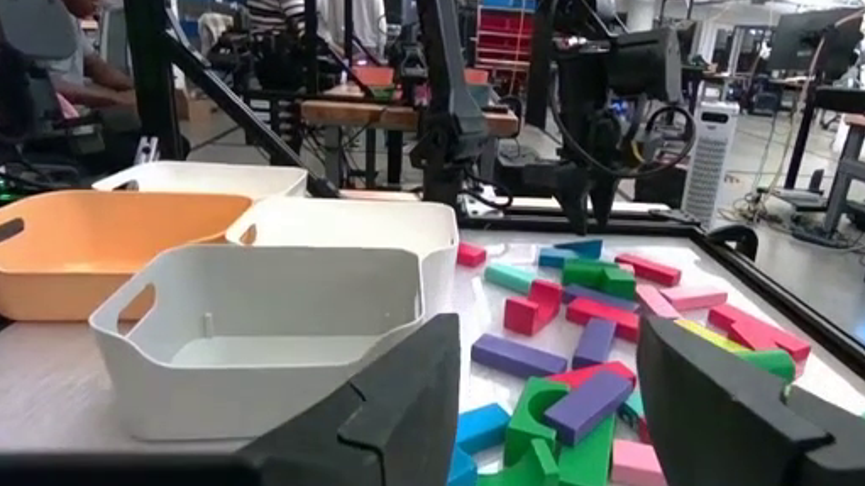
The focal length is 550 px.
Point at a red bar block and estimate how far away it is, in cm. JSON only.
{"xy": [654, 271], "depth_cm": 64.1}
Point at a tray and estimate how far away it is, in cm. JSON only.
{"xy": [273, 319], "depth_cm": 45.4}
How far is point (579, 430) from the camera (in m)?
0.340
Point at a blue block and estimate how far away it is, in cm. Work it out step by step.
Position in the image: (484, 422)
Edges: (476, 409), (488, 447)
Apparent span = sqrt((488 - 476)^2 + (447 - 409)^2) = 40 px
Actual span: about 2.6 cm
Distance from the camera = focal length * actual span / apparent span = 550 * 2.6 / 40 = 35.8 cm
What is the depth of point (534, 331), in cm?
50.1
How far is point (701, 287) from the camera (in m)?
0.601
